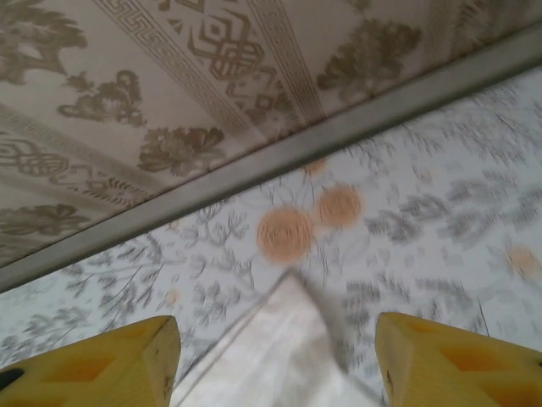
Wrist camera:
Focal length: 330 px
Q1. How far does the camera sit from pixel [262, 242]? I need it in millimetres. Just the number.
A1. 230

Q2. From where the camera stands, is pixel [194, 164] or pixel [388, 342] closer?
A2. pixel [388, 342]

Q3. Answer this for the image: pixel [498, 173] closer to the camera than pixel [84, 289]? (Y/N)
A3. Y.

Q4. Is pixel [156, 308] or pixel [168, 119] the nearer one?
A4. pixel [168, 119]

